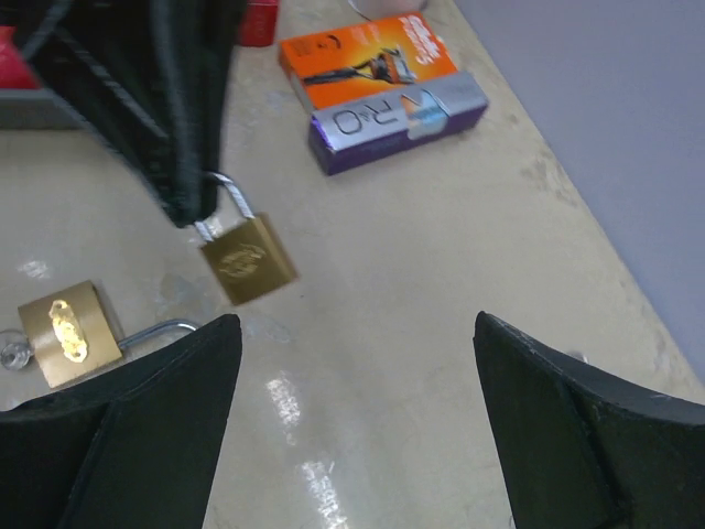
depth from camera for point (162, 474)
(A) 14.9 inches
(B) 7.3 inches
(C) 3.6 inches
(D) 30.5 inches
C
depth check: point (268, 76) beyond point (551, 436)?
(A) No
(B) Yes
B
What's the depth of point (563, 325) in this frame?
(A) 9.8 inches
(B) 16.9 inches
B
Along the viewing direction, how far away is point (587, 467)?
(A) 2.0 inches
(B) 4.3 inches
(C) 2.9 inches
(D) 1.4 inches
C
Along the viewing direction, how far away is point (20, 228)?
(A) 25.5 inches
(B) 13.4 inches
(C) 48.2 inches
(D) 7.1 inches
B
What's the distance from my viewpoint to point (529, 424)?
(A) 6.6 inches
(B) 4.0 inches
B
